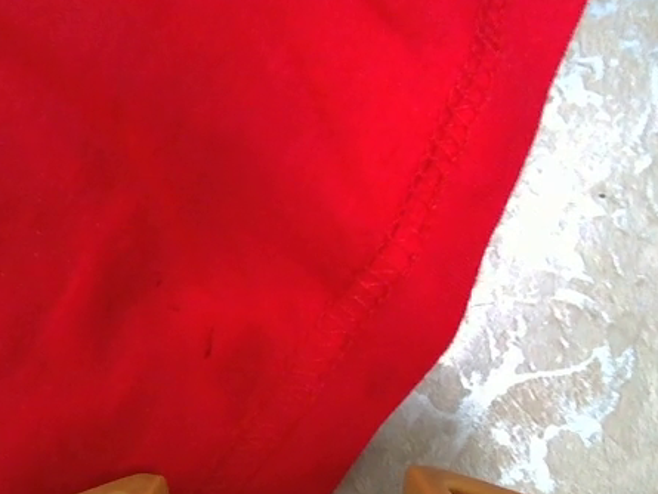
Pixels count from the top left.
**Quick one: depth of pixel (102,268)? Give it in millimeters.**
About 93 mm.

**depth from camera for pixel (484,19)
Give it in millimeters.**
98 mm or so.

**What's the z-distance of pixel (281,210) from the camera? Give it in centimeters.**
Approximately 9.5 cm.

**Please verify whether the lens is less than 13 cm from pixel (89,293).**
yes

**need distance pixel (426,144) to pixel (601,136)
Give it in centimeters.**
Straight line: 3.0 cm.

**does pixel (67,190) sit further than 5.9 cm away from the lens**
yes

